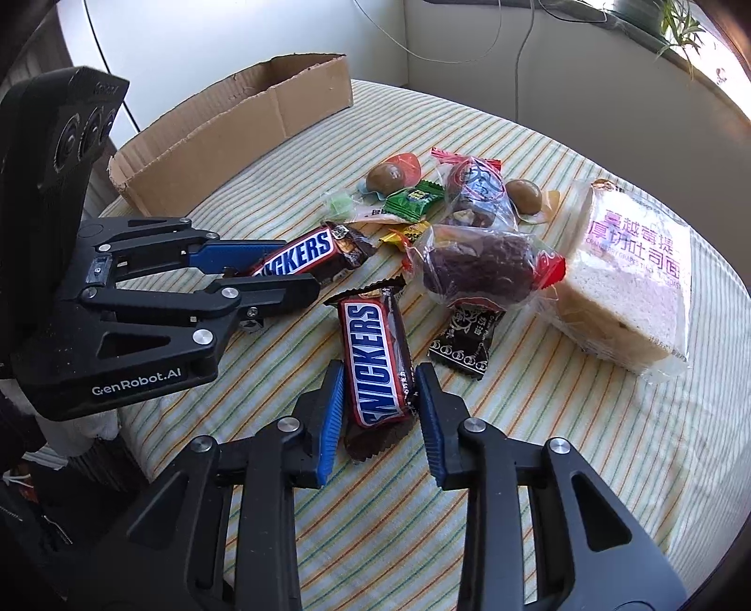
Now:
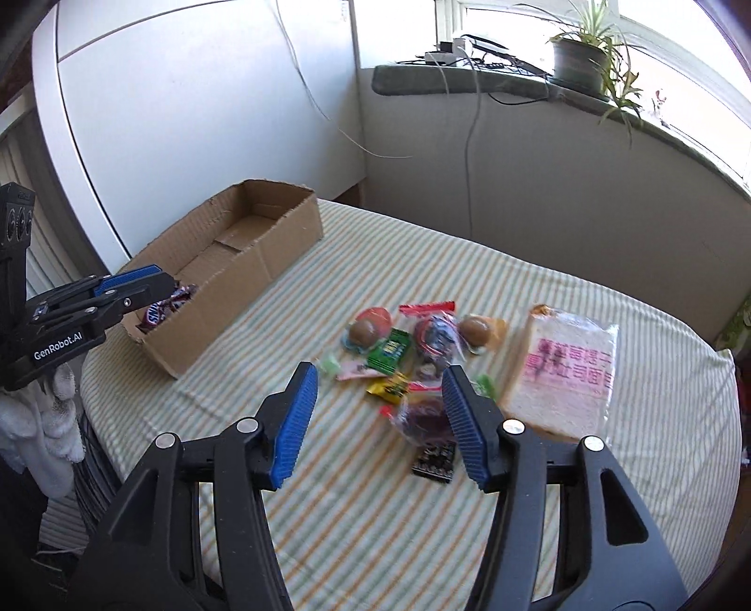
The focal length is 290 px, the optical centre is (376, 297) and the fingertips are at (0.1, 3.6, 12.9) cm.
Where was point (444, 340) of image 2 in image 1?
[487, 185]
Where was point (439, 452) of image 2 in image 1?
[471, 328]
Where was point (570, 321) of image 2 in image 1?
[638, 202]
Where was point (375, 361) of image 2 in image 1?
[395, 206]
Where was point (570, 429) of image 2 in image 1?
[647, 328]
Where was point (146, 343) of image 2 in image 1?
[130, 189]
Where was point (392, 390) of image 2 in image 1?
[413, 239]
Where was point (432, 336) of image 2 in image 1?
[473, 177]
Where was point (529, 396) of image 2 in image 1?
[597, 272]
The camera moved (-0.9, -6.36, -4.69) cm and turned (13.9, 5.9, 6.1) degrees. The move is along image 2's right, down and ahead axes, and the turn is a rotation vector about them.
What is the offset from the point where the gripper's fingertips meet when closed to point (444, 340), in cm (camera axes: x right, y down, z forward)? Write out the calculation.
Same point in image 1: (487, 185)
Lens distortion: too large to triangulate
Estimated depth ≈ 21.3 cm
Right of the camera = (x - centre x) · depth / focal length = (444 - 376) · 21.3 / 290 = 5.0 cm
Down from the camera = (y - centre y) · depth / focal length = (340 - 297) · 21.3 / 290 = 3.2 cm
From the fingertips = (right, down, depth) - fingertips = (5.0, 3.2, 21.3) - (0.1, 3.6, 12.9) = (4.9, -0.4, 8.4) cm
Would the fingertips close on that exact spot? no
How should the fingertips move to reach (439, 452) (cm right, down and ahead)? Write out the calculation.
Same point in image 1: (471, 328)
Lens distortion: too large to triangulate
Estimated depth ≈ 17.3 cm
Right of the camera ≈ 4.3 cm
Down from the camera ≈ 10.5 cm
From the fingertips = (right, down, depth) - fingertips = (4.3, 10.5, 17.3) - (0.1, 3.6, 12.9) = (4.2, 6.9, 4.4) cm
Would the fingertips close on that exact spot? no
